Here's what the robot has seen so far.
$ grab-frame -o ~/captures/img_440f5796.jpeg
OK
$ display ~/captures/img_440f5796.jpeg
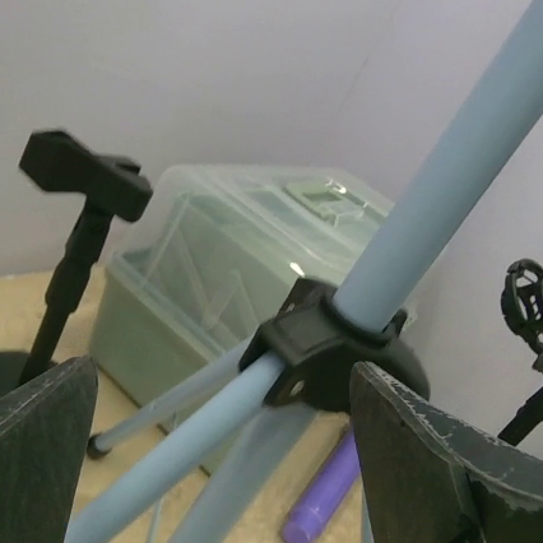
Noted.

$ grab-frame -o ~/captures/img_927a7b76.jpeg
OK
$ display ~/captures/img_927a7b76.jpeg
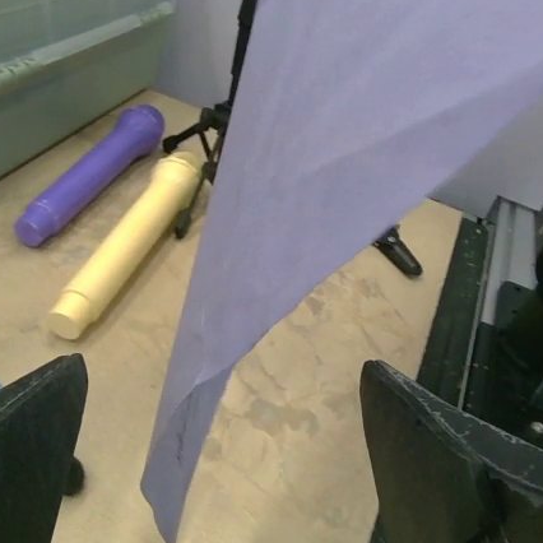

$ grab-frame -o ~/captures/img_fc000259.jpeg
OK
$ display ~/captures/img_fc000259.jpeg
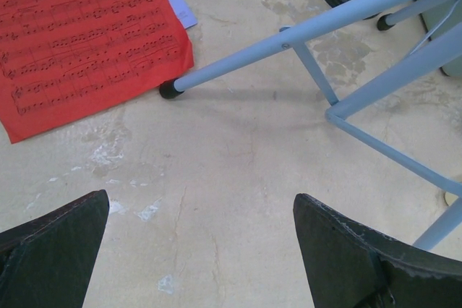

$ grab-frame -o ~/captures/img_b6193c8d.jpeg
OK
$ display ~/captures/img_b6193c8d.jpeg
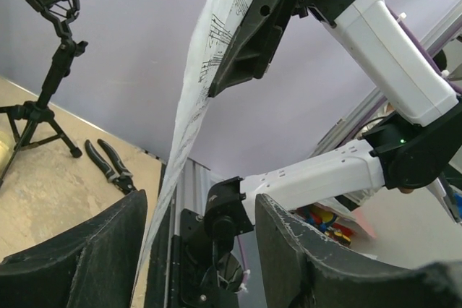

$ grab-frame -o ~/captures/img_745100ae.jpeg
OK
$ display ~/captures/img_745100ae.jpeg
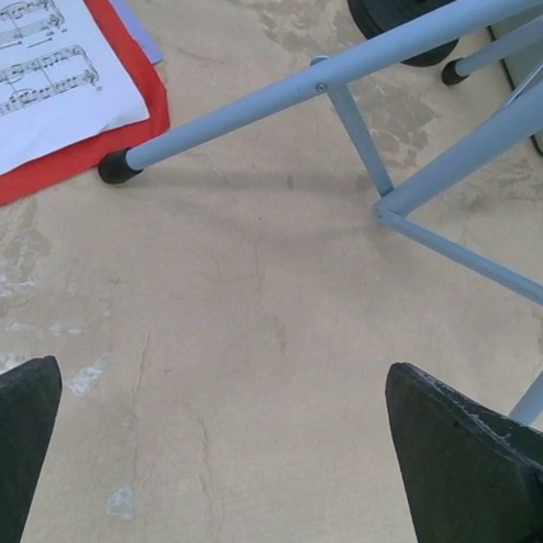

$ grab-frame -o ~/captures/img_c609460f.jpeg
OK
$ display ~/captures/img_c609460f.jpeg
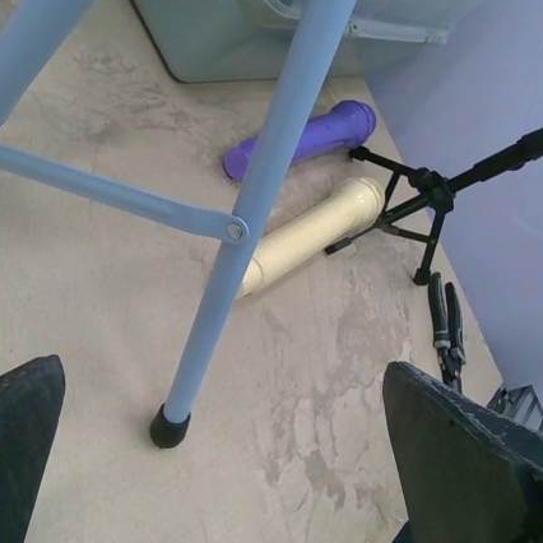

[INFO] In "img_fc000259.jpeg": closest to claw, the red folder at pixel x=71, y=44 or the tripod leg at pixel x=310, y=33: The tripod leg.
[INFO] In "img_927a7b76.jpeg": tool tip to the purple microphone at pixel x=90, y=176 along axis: 12.4 inches.
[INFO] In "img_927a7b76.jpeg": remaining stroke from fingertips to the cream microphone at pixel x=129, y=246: 8.7 inches.
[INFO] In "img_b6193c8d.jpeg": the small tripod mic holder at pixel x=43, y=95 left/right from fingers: 9.1 inches to the left.
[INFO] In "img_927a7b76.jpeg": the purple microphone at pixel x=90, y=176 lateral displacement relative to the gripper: 5.3 inches to the left.
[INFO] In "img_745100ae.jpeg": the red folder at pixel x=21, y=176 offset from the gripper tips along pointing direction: 7.2 inches.
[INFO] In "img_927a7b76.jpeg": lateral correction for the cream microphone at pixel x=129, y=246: Left.
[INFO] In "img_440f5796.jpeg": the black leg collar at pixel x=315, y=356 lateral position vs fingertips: 1.0 inches to the right.
